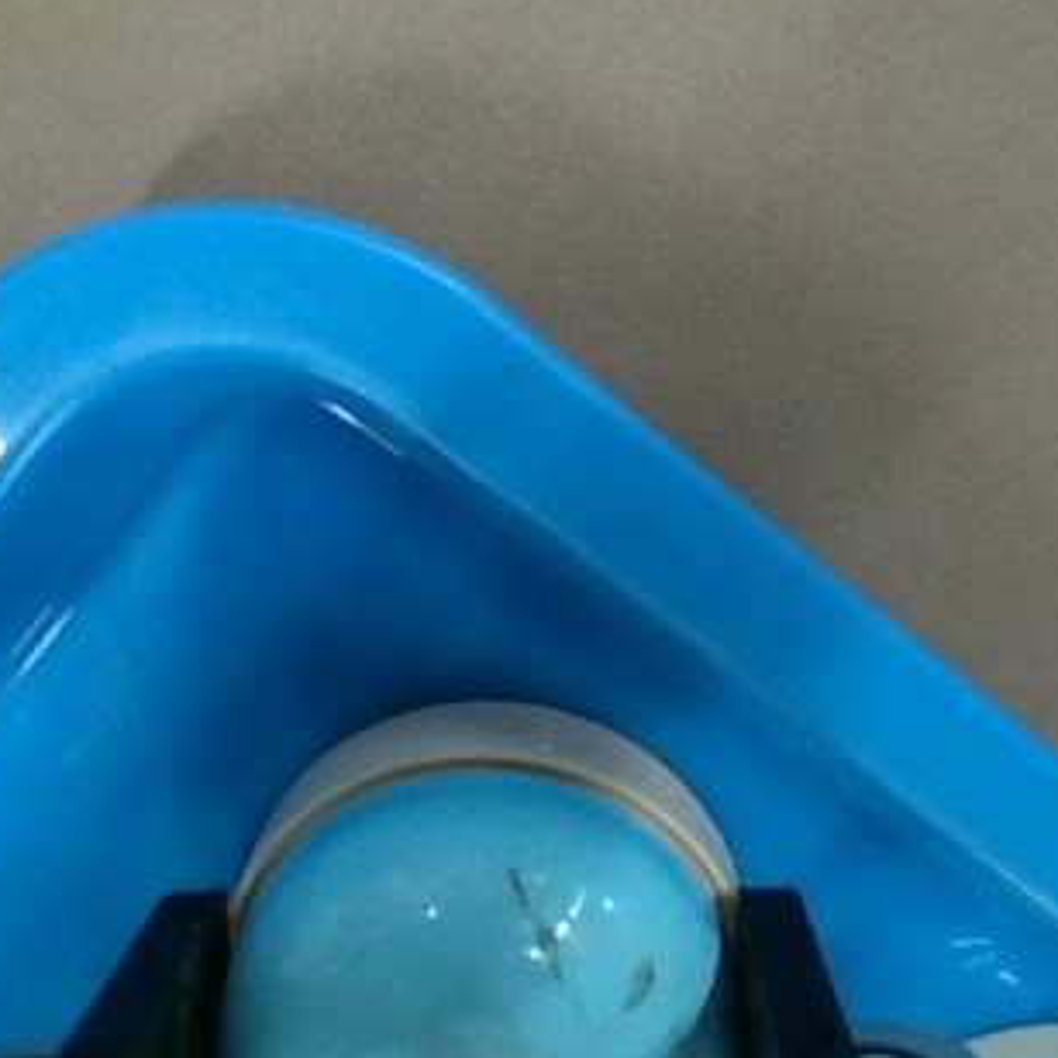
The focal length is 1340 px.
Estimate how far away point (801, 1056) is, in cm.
12.0
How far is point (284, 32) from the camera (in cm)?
14.0
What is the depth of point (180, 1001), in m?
0.14
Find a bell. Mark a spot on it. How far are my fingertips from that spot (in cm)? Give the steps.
Where the fingertips would meet: pixel (478, 946), depth: about 16.4 cm
Bell: pixel (491, 956), depth: about 12.5 cm
Forward = object depth - fingertip depth = 12.5 - 16.4 = -3.9 cm
Right of the fingertips: about 0.4 cm
Down from the fingertips: about -1.3 cm
Straight-line distance = sqrt(forward^2 + right^2 + down^2) = sqrt((-3.9)^2 + 0.4^2 + (-1.3)^2) = 4.1 cm
